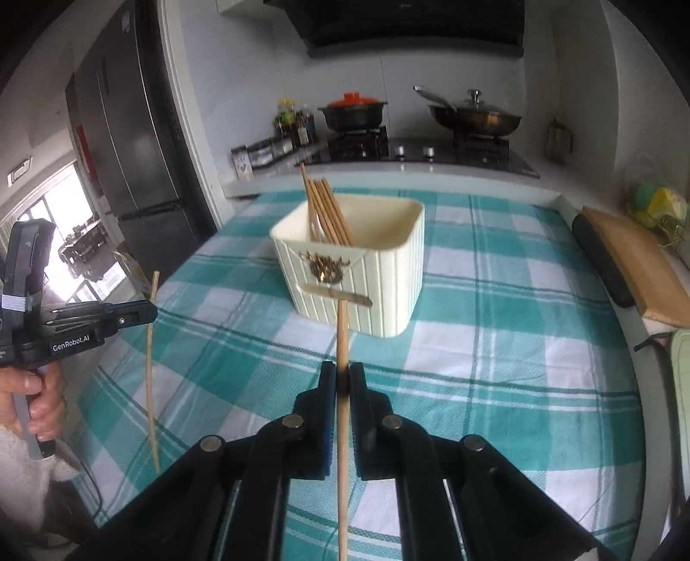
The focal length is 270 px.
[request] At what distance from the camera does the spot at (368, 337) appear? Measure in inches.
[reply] Close to 12.8 in.
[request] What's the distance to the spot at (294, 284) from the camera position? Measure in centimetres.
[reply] It's 32.4 cm away.
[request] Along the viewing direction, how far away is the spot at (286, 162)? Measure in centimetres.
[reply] The camera is 85.8 cm from the spot at (286, 162).
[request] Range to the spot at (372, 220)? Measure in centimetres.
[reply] That's 35.3 cm.
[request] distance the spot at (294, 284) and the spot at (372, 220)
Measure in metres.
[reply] Straight line: 0.137 m.
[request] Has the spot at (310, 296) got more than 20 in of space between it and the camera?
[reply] no
